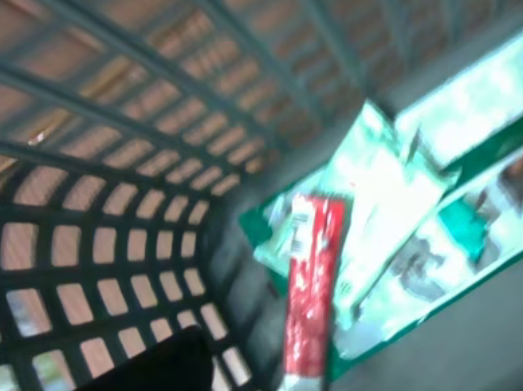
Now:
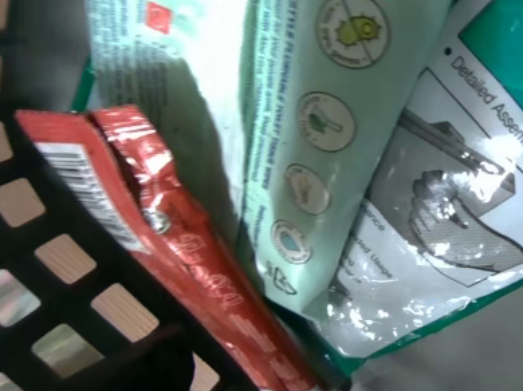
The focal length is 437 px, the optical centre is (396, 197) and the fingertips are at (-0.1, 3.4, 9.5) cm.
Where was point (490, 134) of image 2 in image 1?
[439, 245]
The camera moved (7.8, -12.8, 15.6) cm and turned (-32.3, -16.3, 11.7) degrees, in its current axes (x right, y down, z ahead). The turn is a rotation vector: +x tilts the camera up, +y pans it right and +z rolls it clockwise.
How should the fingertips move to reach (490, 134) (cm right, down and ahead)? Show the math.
In image 1: (439, 245)
Lens distortion: small
Corrected for the turn = (439, 245) rotated by (32.3, 16.3, -11.7) degrees = (570, -51)
Shift in y = -51 − 134 = -185 px
Pixels from centre = -51 − 197 = -248 px
Depth = (focal length × move down − pixels from centre × move ahead) ÷ shift = (437 × (-12.8) − (-248) × 15.6) ÷ (-185) = (-5593.6 − (-3868.8)) ÷ (-185) = -1724.8 ÷ (-185) = 9.3 cm
Right of the camera = (x − centre x) × depth ÷ focal length = (490 − 396) × 9.3 ÷ 437 = 2.0 cm
Down from the camera = (y − centre y) × depth ÷ focal length = (134 − 197) × 9.3 ÷ 437 = -1.3 cm
From the fingertips = (right, down, depth) − fingertips = (2.0, -1.3, 9.3) − (-0.1, 3.4, 9.5) = (2.1, -4.7, -0.2) cm
Would the fingertips close on that exact spot? no
